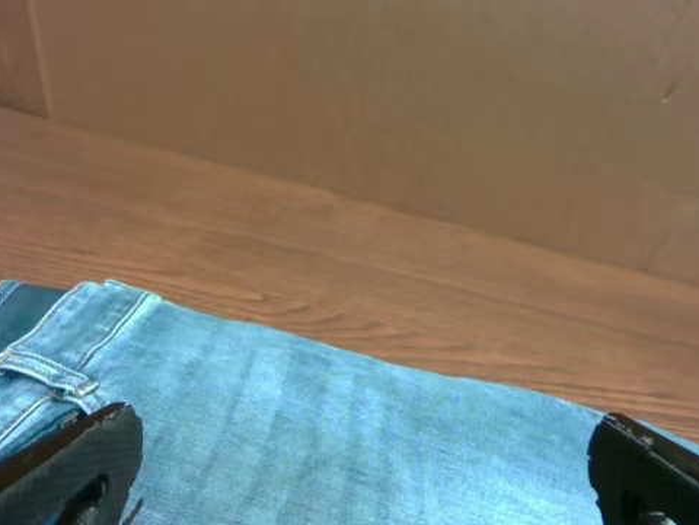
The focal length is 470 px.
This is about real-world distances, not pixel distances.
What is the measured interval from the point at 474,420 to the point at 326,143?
1.295 ft

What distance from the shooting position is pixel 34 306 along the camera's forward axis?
0.279 metres

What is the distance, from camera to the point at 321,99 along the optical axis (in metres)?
0.559

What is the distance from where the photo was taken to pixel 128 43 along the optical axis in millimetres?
557

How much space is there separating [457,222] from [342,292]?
0.251 metres

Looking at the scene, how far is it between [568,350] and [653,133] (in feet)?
0.964

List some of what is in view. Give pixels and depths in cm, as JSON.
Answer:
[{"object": "cardboard wall", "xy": [411, 101], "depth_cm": 54.6}, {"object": "denim", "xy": [338, 409], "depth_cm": 27.5}]

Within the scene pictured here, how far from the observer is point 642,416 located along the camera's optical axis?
1.215ft

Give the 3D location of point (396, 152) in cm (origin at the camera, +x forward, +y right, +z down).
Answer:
(57.9, 5.9, -13.5)

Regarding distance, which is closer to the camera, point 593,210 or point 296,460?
point 296,460

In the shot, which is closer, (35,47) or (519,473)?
(519,473)

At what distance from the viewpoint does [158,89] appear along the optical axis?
0.581m

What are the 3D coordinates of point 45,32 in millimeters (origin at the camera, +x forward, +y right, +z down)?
(566, -356, -269)

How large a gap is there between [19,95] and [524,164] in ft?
2.095

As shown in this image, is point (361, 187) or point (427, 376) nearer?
point (427, 376)

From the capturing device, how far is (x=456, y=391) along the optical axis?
1.012 ft

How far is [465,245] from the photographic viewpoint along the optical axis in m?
0.568

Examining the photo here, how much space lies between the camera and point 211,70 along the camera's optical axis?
0.559m
